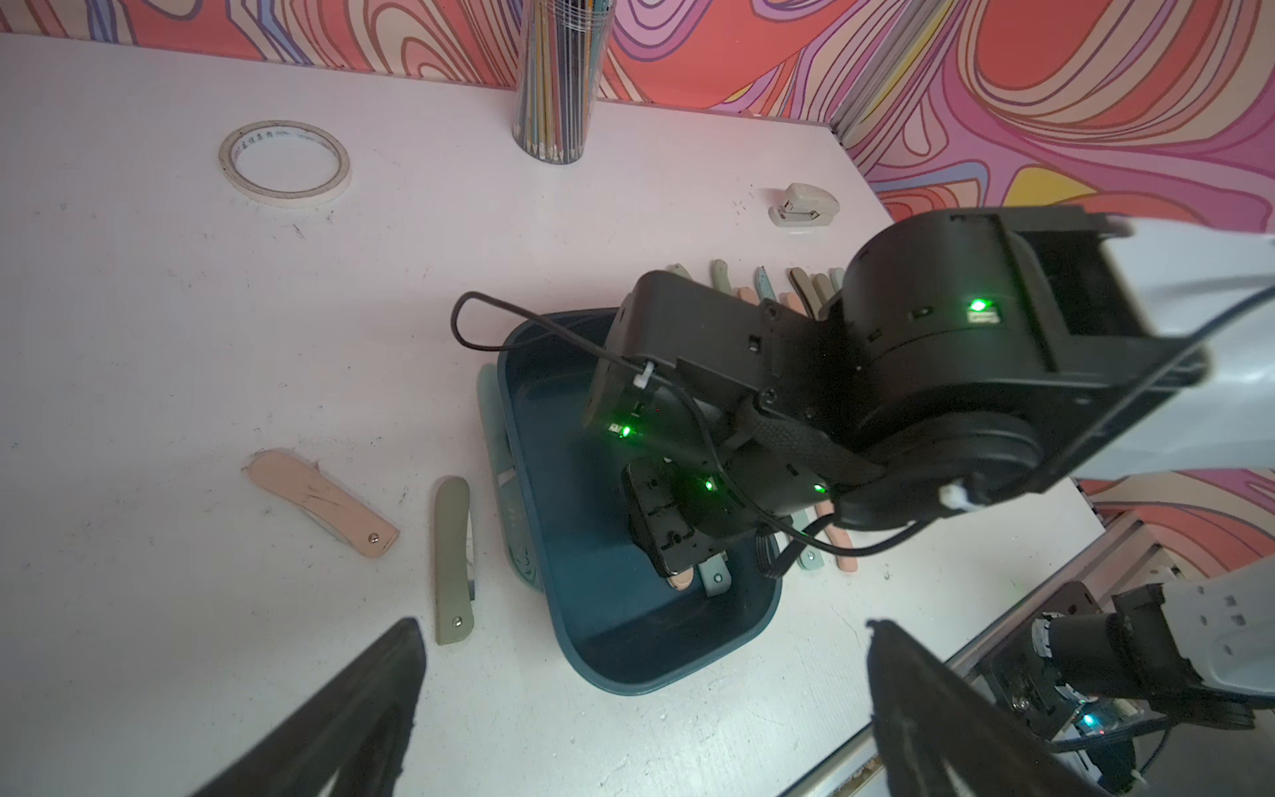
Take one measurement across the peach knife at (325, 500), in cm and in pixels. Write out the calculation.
Actual size ≈ 10.2 cm
Edge pixels: (254, 454), (391, 544)
Apparent size = sqrt((391 - 254)^2 + (544 - 454)^2) = 164 px
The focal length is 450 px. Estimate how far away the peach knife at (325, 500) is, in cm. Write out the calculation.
Depth = focal length * actual size / apparent size = 450 * 10.2 / 164 = 28.0 cm
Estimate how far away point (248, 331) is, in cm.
32.0
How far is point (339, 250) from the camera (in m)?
0.371
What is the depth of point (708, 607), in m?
0.327
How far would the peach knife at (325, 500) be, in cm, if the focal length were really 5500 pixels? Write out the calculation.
Depth = focal length * actual size / apparent size = 5500 * 10.2 / 164 = 342.1 cm
